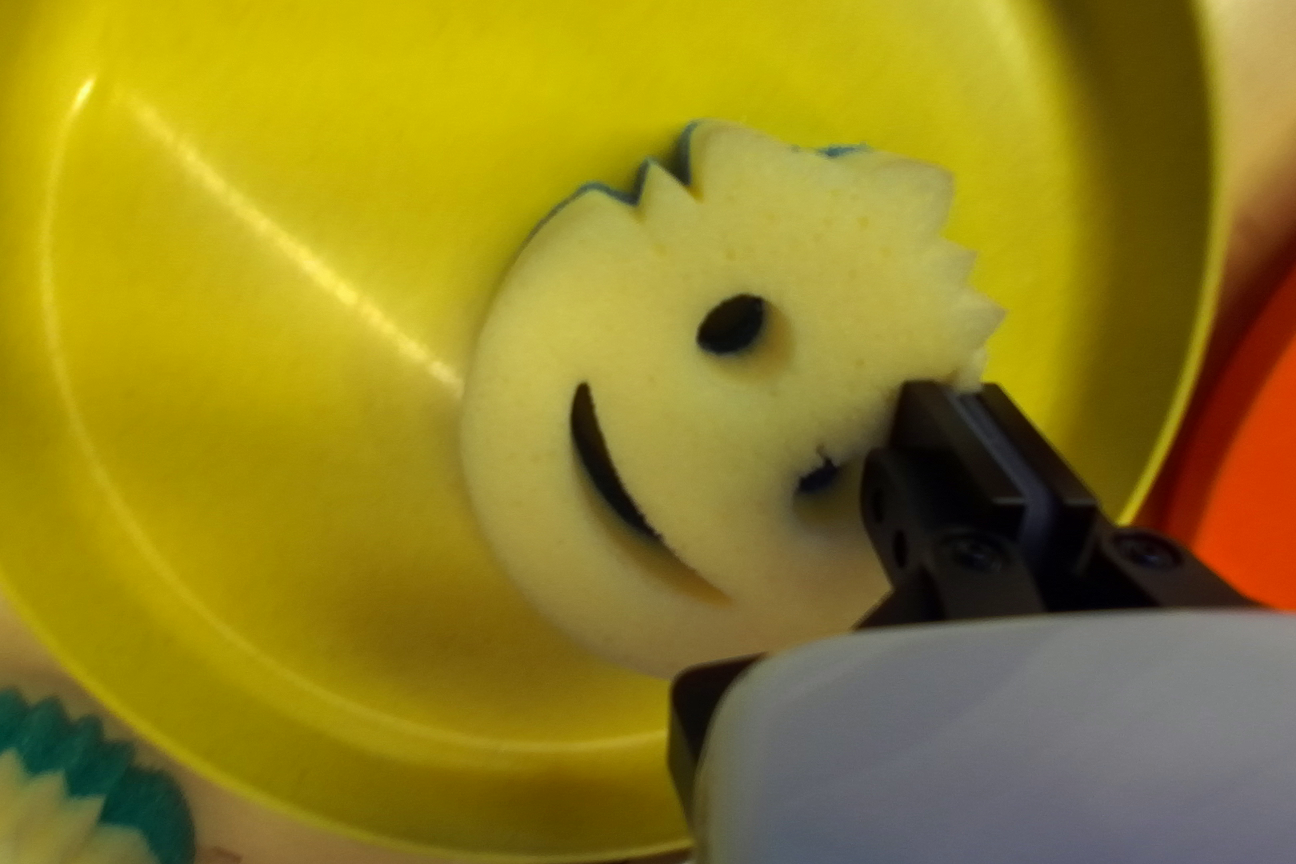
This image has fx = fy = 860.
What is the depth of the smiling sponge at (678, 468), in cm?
16.4
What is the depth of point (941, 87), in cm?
17.1
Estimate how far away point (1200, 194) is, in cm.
16.6
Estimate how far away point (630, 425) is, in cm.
16.1
